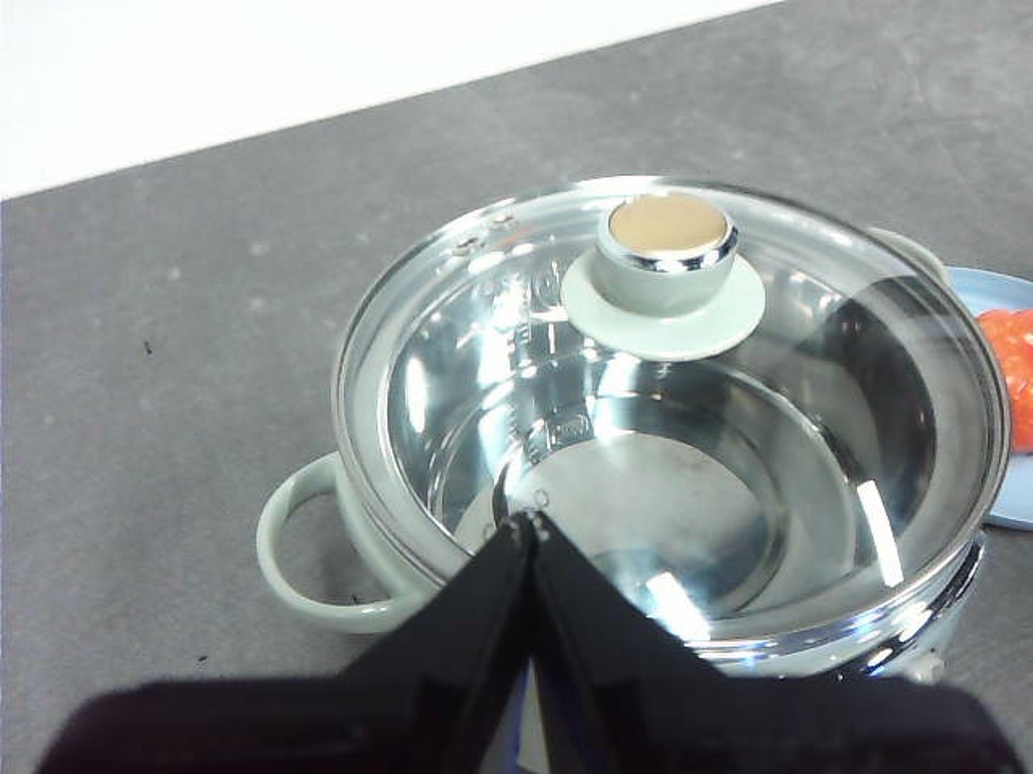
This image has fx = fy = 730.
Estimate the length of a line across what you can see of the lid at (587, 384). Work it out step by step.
Real size ≈ 23.8 cm
Edges: (350, 326), (997, 485)
Size in pixels = √((997 - 350)² + (485 - 326)²) = 666 px
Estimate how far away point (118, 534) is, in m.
0.40
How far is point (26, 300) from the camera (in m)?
0.56
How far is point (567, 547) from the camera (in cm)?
11.3
